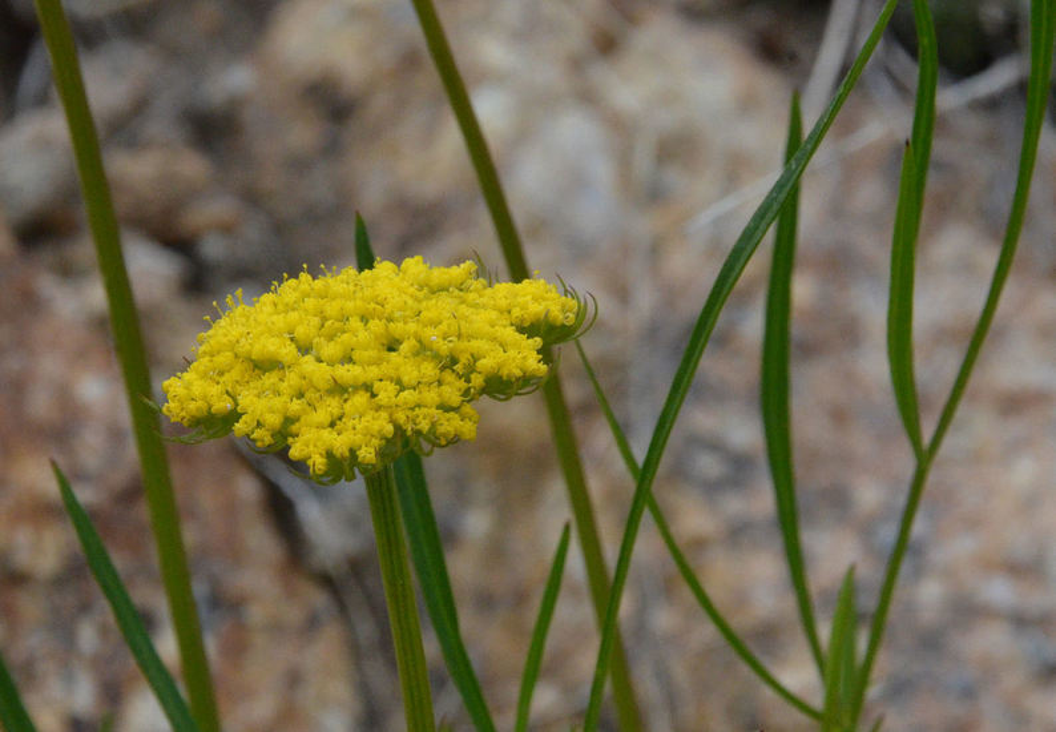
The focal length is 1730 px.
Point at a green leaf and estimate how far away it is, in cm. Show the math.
Pixel: (780, 398)
Edge pixels: (795, 95), (819, 670)
Apparent span = sqrt((819 - 795)^2 + (670 - 95)^2) = 576 px
True span: about 4.6 cm
Depth = focal length * true span / apparent span = 1730 * 4.6 / 576 = 13.8 cm
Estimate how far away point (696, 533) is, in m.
0.204
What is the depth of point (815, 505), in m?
0.203
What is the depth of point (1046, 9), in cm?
11.9
